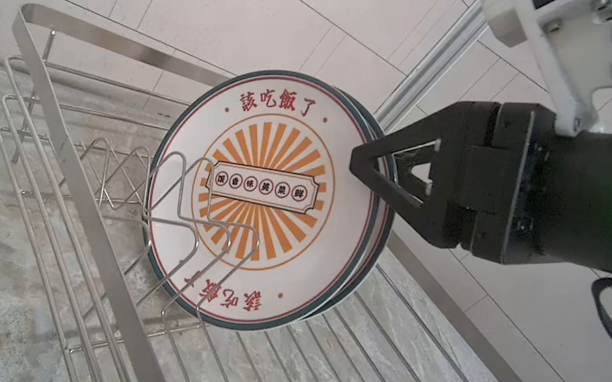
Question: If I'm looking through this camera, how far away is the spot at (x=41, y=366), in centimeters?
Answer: Around 22 cm.

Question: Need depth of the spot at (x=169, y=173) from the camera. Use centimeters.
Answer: 34 cm, roughly.

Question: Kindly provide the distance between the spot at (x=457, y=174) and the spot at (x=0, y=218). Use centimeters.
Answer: The distance is about 28 cm.

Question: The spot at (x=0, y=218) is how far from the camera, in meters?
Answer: About 0.26 m.

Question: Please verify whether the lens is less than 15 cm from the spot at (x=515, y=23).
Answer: No

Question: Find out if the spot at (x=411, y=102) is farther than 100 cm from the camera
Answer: No

